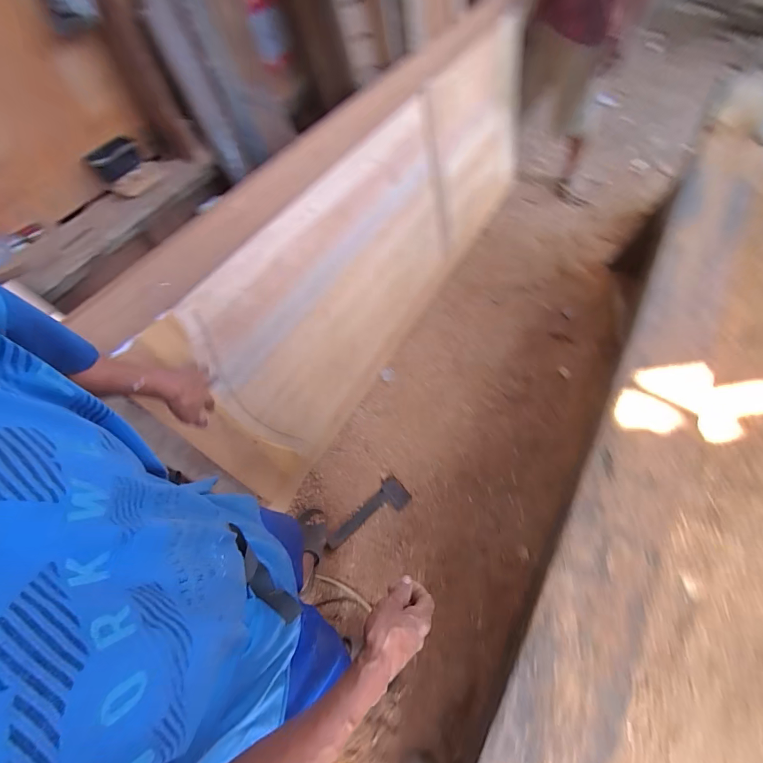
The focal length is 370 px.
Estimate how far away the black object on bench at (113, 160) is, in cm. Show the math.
Endpoints: (93, 173), (137, 144)
Actual span ~ 15.2 cm
Span in pixels = sqrt((137 - 93)**2 + (173 - 144)**2) = 53 px
Distance = focal length * actual span / span in pixels = 370 * 15.2 / 53 = 106.1 cm
